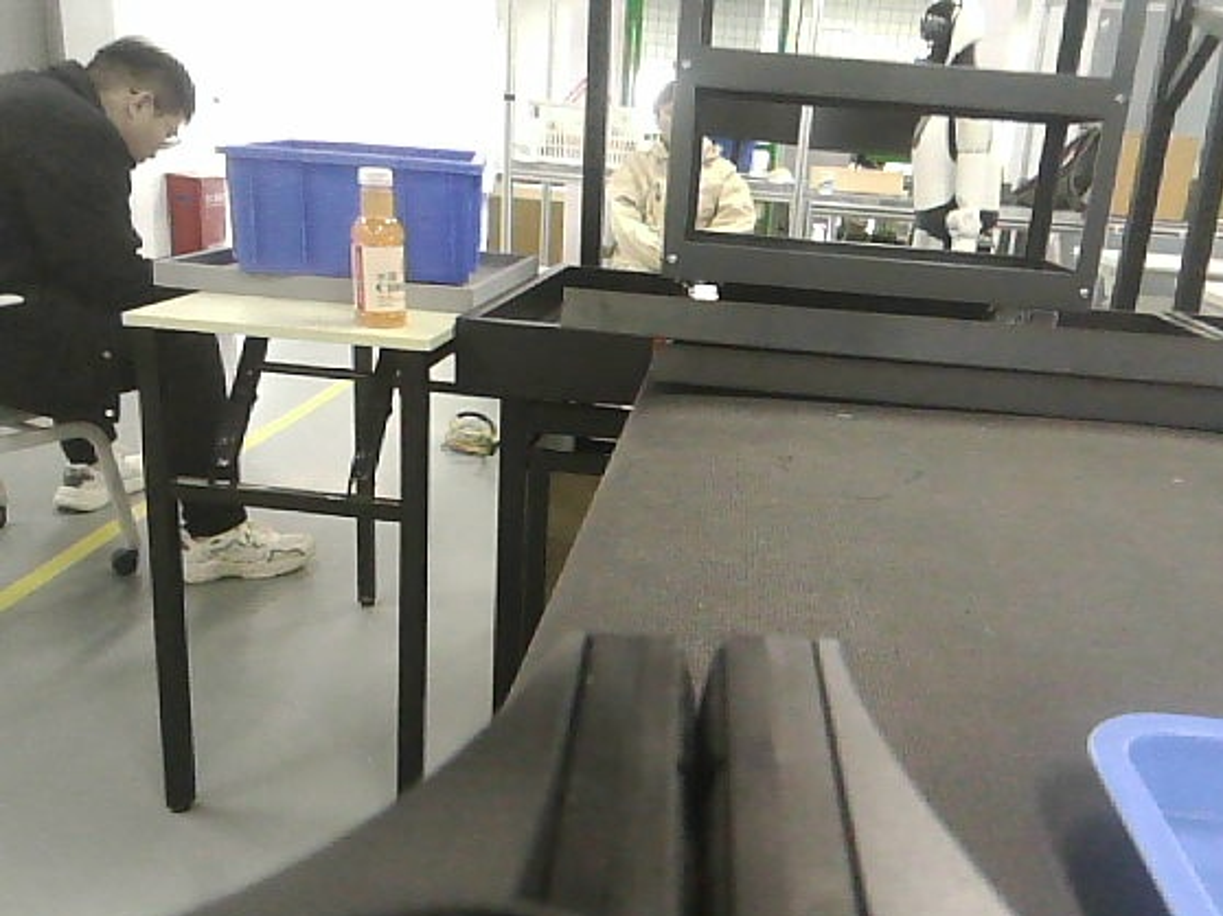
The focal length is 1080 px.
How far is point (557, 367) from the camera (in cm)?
121.0
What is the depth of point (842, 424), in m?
0.937
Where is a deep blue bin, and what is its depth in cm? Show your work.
Location: (294, 196)
Endpoints: (232, 203), (479, 218)
Size in the image = sqrt((479 - 232)^2 + (218 - 203)^2) = 247 px
Physical size: about 32.8 cm
Distance from the camera = focal length * physical size / size in the image = 1080 * 32.8 / 247 = 143.4 cm
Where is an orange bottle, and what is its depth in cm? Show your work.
Location: (378, 235)
Endpoints: (375, 167), (380, 324)
Size in the image = sqrt((380 - 375)^2 + (324 - 167)^2) = 157 px
Physical size: about 18.6 cm
Distance from the camera = focal length * physical size / size in the image = 1080 * 18.6 / 157 = 127.9 cm
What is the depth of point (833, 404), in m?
1.001
